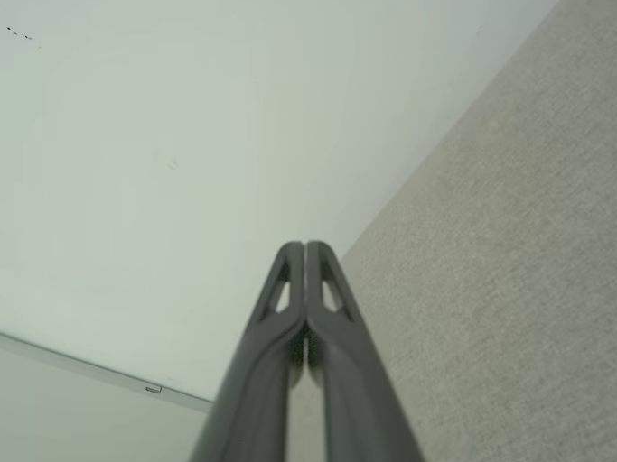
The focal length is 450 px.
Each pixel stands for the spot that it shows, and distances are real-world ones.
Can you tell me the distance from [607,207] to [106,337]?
991 millimetres

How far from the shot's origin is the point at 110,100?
634mm

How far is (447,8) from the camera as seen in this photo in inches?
20.72

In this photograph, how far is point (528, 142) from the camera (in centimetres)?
29.0

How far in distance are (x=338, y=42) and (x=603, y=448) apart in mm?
512

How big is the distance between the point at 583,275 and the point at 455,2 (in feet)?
1.41

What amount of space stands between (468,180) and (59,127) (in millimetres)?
611

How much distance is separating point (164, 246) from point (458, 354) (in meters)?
0.64

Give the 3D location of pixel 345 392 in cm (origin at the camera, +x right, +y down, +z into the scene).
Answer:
(0.6, 2.5, 6.9)

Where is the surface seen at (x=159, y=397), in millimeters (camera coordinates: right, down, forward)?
(-370, 414, 1094)

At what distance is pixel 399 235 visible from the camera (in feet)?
1.33

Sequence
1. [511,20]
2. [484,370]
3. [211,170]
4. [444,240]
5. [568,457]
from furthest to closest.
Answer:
1. [211,170]
2. [511,20]
3. [444,240]
4. [484,370]
5. [568,457]

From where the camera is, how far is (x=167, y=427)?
1.05 m

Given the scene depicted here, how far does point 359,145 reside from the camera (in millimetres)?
644

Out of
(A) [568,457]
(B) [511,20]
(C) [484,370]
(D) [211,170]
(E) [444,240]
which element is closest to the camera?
(A) [568,457]

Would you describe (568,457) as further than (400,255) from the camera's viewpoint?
No

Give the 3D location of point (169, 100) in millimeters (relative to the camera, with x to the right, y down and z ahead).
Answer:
(-197, -186, 627)

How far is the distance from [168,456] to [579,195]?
3.415ft

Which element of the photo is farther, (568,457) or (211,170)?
(211,170)

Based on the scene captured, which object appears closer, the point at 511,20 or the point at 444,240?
the point at 444,240

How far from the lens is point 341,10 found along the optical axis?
0.54 m

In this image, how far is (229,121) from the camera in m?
0.64

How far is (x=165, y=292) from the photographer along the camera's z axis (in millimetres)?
870
